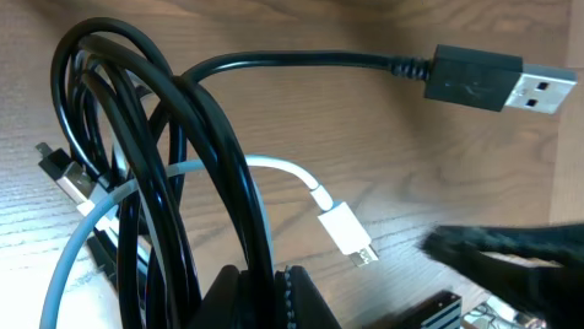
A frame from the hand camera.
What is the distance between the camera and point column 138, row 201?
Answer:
11.2 centimeters.
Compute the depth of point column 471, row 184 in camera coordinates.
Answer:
62.3 centimeters.
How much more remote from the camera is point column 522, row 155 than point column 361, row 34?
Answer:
29.6 centimeters.
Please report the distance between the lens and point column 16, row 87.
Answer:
24.0 centimeters.
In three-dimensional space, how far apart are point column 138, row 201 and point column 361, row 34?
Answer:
36.3 centimeters.
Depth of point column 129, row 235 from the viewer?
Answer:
11.3 centimeters.
